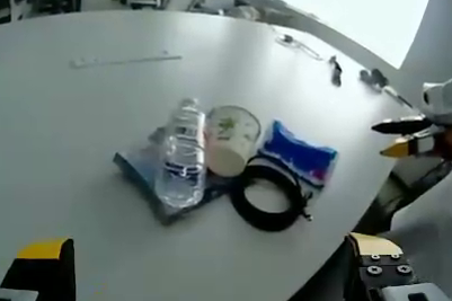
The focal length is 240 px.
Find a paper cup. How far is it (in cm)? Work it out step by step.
Location: (232, 126)
Endpoints: (231, 176), (234, 106)
Size in the image = √((234 − 231)² + (176 − 106)²) = 70 px
Physical size ≈ 9.6 cm
Distance from the camera = focal length × physical size ÷ size in the image = 240 × 9.6 ÷ 70 = 32.9 cm
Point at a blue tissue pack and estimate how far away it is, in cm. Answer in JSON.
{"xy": [310, 160], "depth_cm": 37.6}
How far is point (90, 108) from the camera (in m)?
0.379
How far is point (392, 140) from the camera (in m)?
0.604
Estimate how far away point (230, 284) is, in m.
0.217
